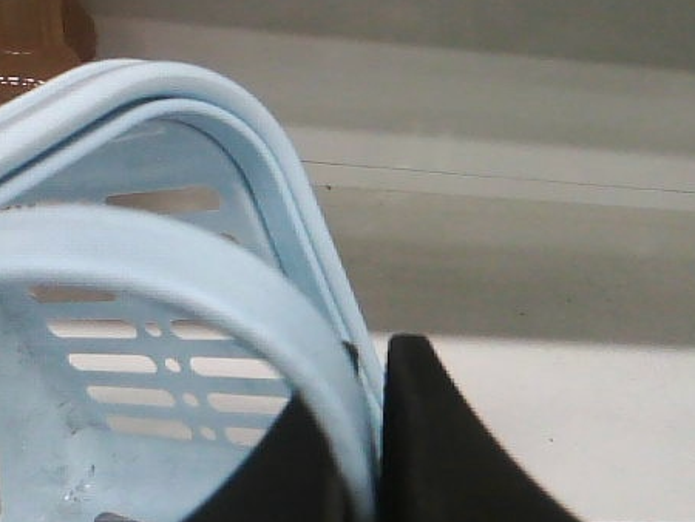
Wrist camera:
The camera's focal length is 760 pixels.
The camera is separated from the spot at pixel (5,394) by 0.306 m.
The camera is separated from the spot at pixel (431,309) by 0.474 m.
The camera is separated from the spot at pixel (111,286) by 0.101 m.
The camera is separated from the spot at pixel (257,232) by 0.214 m.
